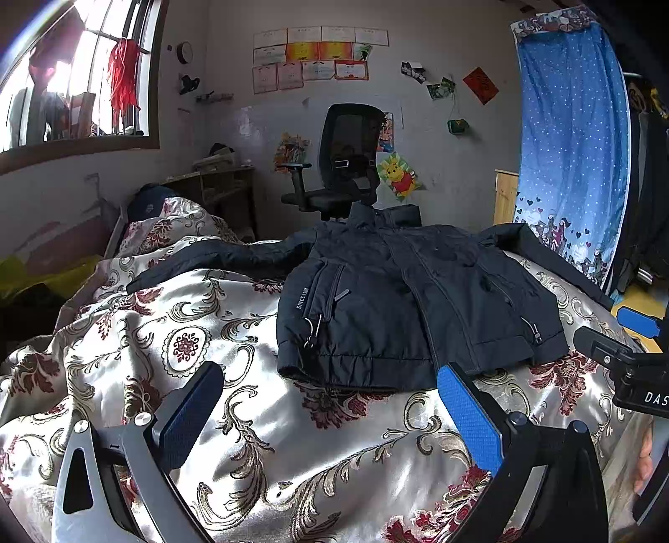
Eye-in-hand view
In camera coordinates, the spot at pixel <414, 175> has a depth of 2.013 metres.
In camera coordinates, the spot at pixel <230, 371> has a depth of 0.272 metres.
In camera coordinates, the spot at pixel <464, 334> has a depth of 0.317 metres.
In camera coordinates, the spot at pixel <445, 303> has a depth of 0.370 metres.
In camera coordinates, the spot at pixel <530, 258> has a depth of 0.489 metres.
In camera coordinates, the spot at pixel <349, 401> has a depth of 0.293 metres.
